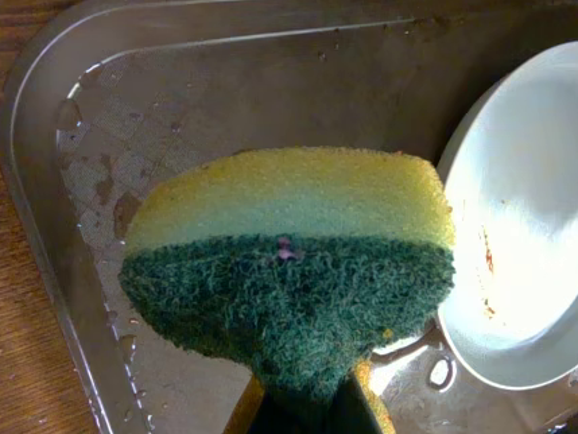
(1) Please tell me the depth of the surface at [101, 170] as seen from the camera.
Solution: I'd say 0.157 metres.
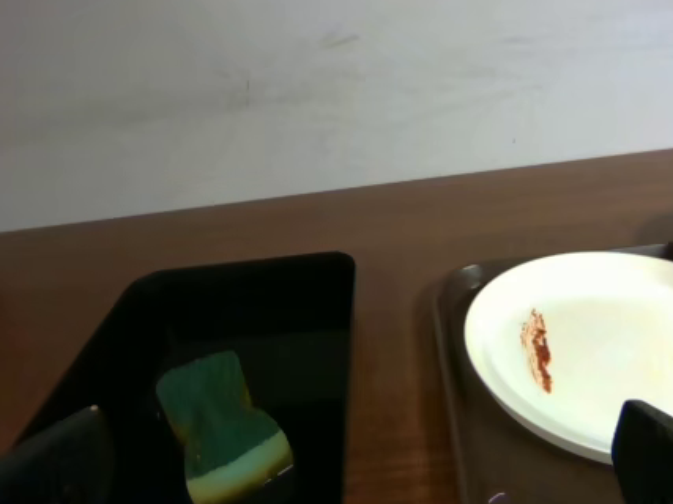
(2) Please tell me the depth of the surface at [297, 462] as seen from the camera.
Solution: I'd say 0.296 metres.
